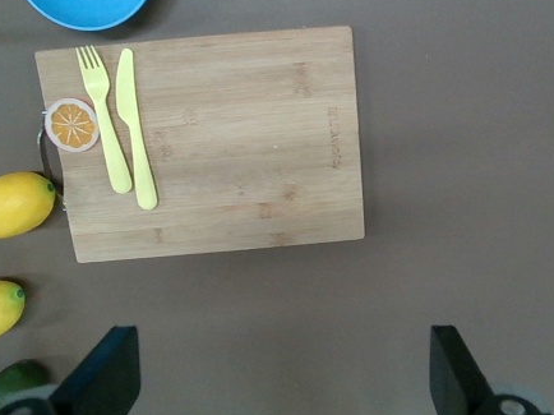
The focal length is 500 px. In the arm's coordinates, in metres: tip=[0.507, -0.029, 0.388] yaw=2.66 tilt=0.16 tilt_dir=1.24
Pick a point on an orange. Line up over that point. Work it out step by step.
Orange: pixel (70, 121)
Going straight down, the gripper lands at: (297, 120)
Offset right in the image: about -0.239 m
Offset up in the image: about 0.006 m
Image right, in the arm's axes = (cos(yaw), sin(yaw)) = (cos(2.66), sin(2.66)) = (-0.886, 0.463)
Image up, in the arm's axes = (-sin(yaw), cos(yaw)) = (-0.463, -0.886)
Move = offset right * image right + offset up * image up = -0.239 * (-0.886, 0.463) + 0.006 * (-0.463, -0.886) = (0.209, -0.116) m
New position = tip + move = (0.507, -0.029) + (0.209, -0.116) = (0.716, -0.145) m
Distance to move = sqrt(0.209^2 + (-0.116)^2) = 0.239 m
Lined up to begin with (within 0.02 m)? 0.239 >= 0.02, so no
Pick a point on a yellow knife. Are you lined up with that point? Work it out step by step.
Yellow knife: pixel (127, 90)
Going straight down, the gripper lands at: (297, 120)
Offset right in the image: about -0.176 m
Offset up in the image: about 0.038 m
Image right, in the arm's axes = (cos(yaw), sin(yaw)) = (cos(2.66), sin(2.66)) = (-0.886, 0.463)
Image up, in the arm's axes = (-sin(yaw), cos(yaw)) = (-0.463, -0.886)
Move = offset right * image right + offset up * image up = -0.176 * (-0.886, 0.463) + 0.038 * (-0.463, -0.886) = (0.138, -0.115) m
New position = tip + move = (0.507, -0.029) + (0.138, -0.115) = (0.645, -0.144) m
Distance to move = sqrt(0.138^2 + (-0.115)^2) = 0.180 m
Lined up (within 0.02 m)? 0.180 >= 0.02, so no
